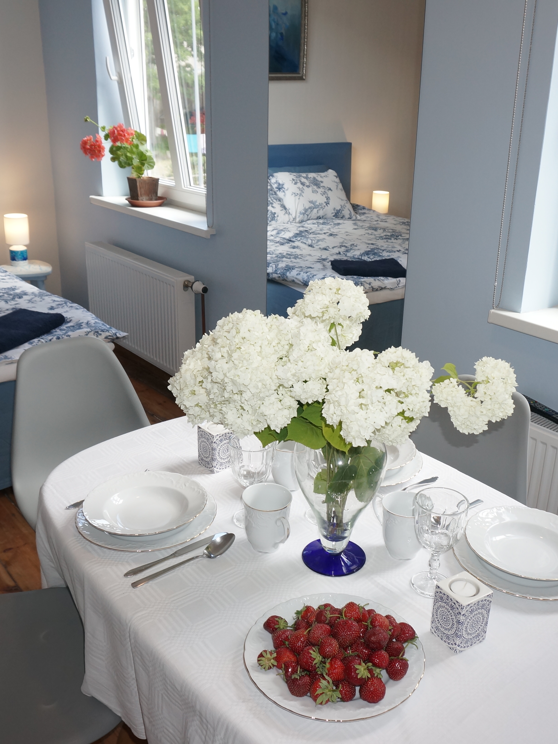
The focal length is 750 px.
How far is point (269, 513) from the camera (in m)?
1.254
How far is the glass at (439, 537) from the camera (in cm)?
120.2
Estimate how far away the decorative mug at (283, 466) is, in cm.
151.8
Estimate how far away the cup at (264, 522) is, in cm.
129.8
